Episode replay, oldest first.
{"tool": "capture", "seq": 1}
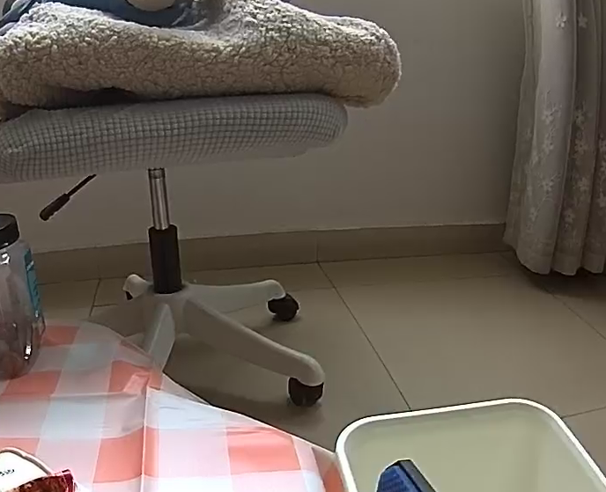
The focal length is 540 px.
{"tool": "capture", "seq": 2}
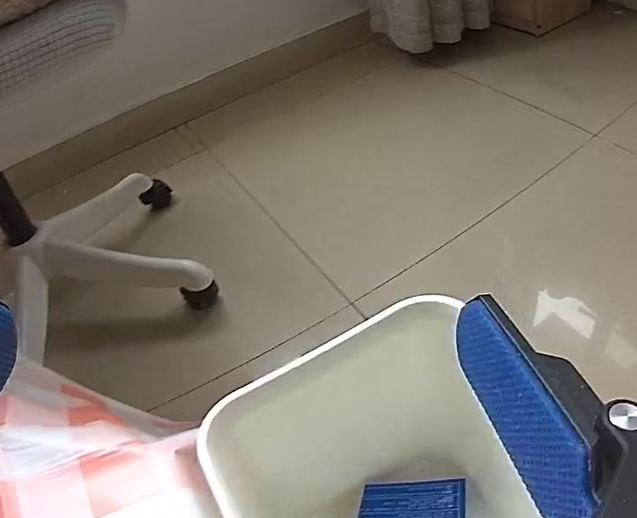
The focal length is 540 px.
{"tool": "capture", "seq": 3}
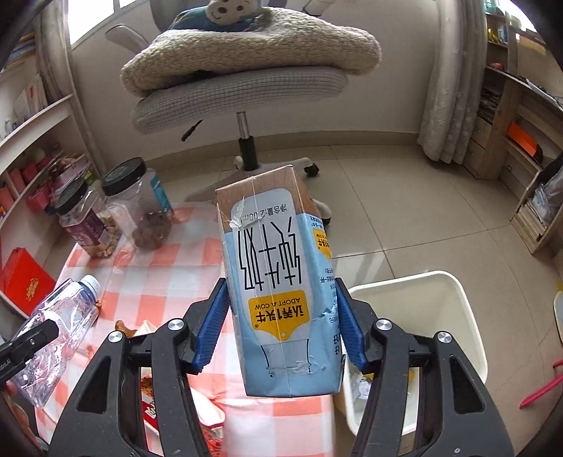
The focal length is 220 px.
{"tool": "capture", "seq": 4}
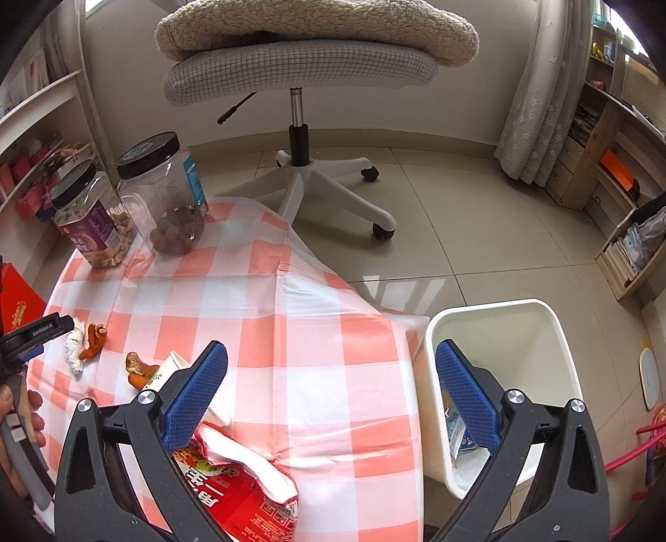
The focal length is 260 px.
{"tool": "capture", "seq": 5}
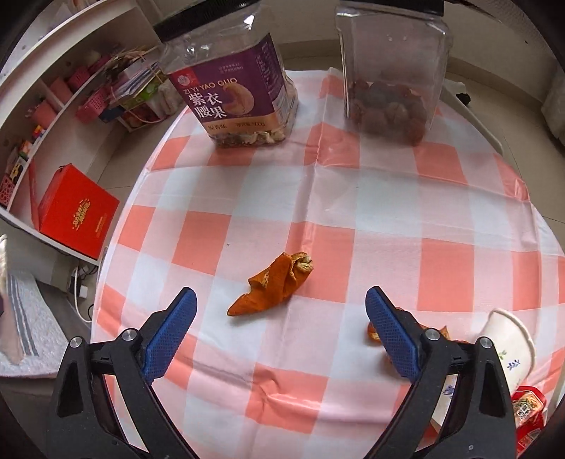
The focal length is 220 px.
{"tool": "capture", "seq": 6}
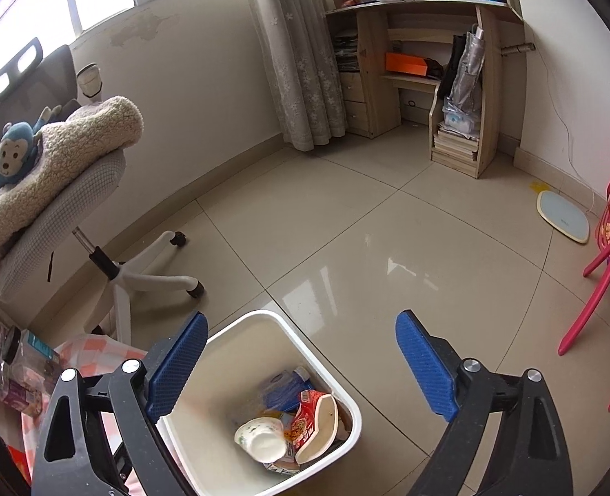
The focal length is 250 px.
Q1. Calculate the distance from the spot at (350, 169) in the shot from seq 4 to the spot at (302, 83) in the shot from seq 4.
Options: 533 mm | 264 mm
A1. 533 mm

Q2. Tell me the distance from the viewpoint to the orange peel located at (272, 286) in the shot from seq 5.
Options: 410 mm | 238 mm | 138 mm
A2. 138 mm

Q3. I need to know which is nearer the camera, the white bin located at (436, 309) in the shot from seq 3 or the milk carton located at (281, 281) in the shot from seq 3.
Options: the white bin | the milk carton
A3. the milk carton

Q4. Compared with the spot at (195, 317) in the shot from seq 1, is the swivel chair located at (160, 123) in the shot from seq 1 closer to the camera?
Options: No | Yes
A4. Yes

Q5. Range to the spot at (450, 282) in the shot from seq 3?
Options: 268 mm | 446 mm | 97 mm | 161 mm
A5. 268 mm

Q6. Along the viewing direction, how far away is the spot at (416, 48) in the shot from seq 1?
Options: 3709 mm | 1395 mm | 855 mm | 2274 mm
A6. 1395 mm

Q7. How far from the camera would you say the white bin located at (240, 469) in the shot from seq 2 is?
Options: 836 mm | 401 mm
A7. 401 mm

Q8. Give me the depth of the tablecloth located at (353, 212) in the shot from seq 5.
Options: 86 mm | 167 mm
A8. 167 mm

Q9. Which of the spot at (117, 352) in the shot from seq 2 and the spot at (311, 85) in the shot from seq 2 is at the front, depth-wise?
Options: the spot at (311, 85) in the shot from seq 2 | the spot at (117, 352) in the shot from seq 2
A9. the spot at (117, 352) in the shot from seq 2

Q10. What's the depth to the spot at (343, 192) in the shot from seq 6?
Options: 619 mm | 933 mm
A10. 933 mm

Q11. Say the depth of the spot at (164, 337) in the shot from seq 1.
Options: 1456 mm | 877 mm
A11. 877 mm

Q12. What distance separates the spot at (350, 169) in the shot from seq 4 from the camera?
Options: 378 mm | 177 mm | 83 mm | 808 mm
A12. 808 mm

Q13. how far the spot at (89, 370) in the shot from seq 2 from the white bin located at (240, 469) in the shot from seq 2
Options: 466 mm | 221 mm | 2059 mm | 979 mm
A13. 466 mm

